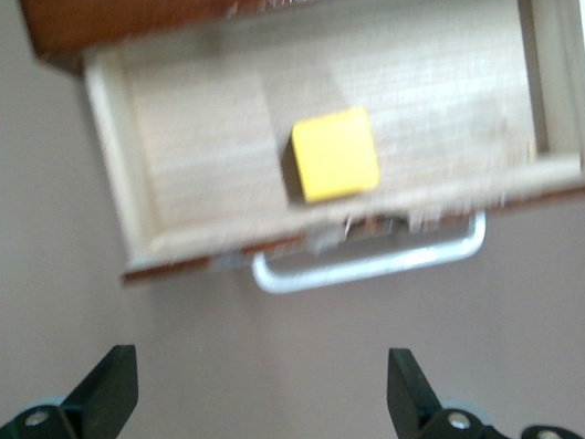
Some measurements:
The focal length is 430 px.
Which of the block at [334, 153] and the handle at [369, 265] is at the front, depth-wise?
Looks like the block.

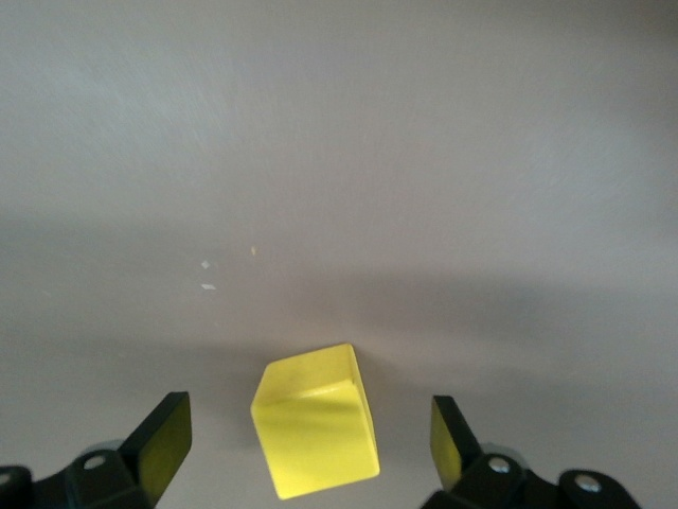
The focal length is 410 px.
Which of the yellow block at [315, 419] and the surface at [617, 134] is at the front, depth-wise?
Looks like the yellow block at [315, 419].

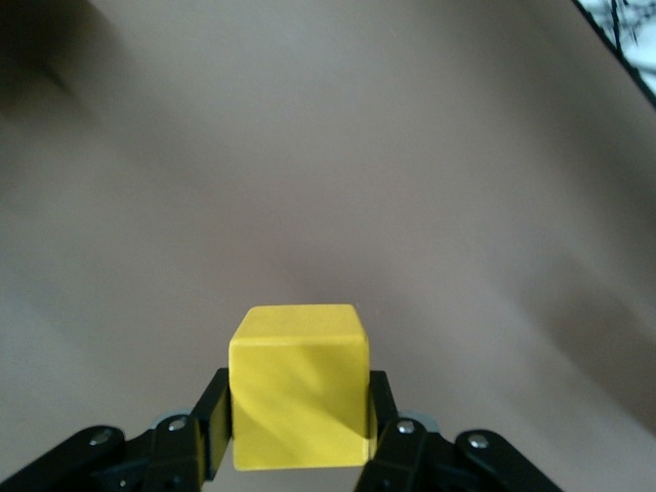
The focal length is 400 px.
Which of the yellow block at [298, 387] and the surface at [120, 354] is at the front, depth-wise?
Looks like the yellow block at [298, 387].

